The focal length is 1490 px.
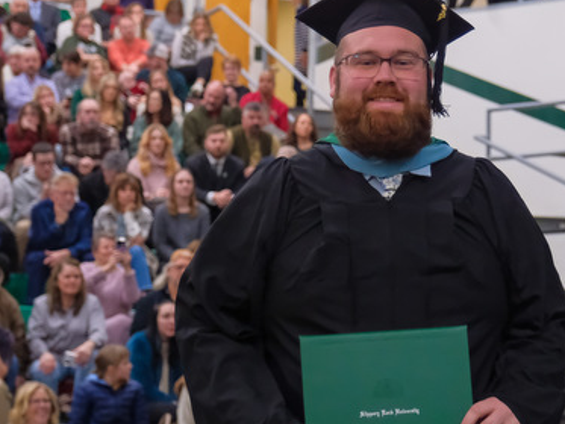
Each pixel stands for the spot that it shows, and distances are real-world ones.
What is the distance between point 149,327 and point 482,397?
21.8 feet

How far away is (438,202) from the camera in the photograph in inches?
115

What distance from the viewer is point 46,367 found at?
9155 millimetres

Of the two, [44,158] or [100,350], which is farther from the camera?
[44,158]

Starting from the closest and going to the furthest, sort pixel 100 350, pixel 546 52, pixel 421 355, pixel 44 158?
pixel 421 355, pixel 100 350, pixel 44 158, pixel 546 52

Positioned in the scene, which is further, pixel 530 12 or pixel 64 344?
pixel 530 12

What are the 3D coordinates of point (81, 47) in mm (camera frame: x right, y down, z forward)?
(-1867, -1522, 13869)

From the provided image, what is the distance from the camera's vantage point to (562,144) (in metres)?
14.1

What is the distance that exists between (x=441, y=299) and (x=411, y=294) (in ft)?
0.20

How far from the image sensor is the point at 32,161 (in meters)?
11.3

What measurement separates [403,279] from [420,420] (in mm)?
294

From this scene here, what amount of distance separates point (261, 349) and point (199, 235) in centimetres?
802

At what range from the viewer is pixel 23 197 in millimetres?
11114

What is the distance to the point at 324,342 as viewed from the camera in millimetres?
2719

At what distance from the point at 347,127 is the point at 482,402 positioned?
2.07 ft

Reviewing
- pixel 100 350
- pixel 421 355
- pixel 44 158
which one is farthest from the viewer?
pixel 44 158

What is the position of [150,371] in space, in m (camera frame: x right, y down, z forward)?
(-0.83, 1.00, 9.29)

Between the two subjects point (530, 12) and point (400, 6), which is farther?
point (530, 12)

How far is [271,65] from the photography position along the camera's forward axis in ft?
66.7

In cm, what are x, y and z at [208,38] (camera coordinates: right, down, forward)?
(-73, -171, 1478)

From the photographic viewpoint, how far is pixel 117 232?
418 inches

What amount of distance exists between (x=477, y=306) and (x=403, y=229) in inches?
8.2

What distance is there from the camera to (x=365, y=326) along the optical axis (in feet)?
9.37
